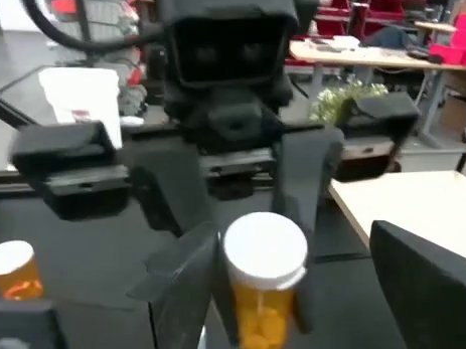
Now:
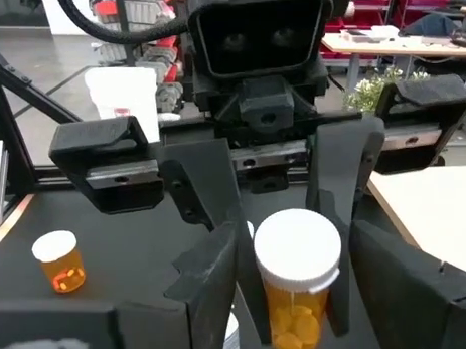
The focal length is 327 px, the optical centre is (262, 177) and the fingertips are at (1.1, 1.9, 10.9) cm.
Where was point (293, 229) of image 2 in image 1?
[261, 231]
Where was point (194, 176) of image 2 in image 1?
[163, 182]
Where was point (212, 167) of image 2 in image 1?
[181, 173]
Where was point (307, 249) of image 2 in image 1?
[274, 249]
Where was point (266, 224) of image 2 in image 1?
[234, 226]
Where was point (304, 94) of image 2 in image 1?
[270, 104]
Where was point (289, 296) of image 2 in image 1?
[257, 294]
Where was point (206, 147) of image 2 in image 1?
[176, 153]
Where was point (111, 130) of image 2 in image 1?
[76, 135]
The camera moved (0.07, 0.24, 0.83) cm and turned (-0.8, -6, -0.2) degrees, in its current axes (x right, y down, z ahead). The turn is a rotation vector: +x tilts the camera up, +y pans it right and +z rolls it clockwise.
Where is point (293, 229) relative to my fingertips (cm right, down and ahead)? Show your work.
Same point in image 1: (261, 231)
Lens distortion: small
With the camera's turn undone = (261, 231) rotated by (0.8, 6, 0.2) degrees = (295, 227)
Shift in x = 295 - 293 = 2 px, too small to triangulate
Depth by eye ≈ 10.3 cm
Right of the camera = (x - centre x) · depth / focal length = (293 - 262) · 10.3 / 327 = 1.0 cm
Down from the camera = (y - centre y) · depth / focal length = (229 - 177) · 10.3 / 327 = 1.6 cm
From the fingertips = (right, down, depth) - fingertips = (1.0, 1.6, 10.3) - (1.1, 1.9, 10.9) = (-0.1, -0.3, -0.6) cm
If I closed now, would that point be between the fingertips? yes
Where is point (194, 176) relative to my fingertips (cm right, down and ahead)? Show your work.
Same point in image 1: (163, 182)
Lens distortion: small
With the camera's turn undone = (163, 182) rotated by (0.8, 6, 0.2) degrees = (199, 177)
Shift in x = 199 - 194 = 5 px, too small to triangulate
Depth by eye ≈ 12.4 cm
Right of the camera = (x - centre x) · depth / focal length = (194 - 262) · 12.4 / 327 = -2.6 cm
Down from the camera = (y - centre y) · depth / focal length = (176 - 177) · 12.4 / 327 = 0.0 cm
From the fingertips = (right, down, depth) - fingertips = (-2.6, 0.0, 12.4) - (1.1, 1.9, 10.9) = (-3.7, -1.9, 1.5) cm
If I closed now, would that point be between the fingertips? no
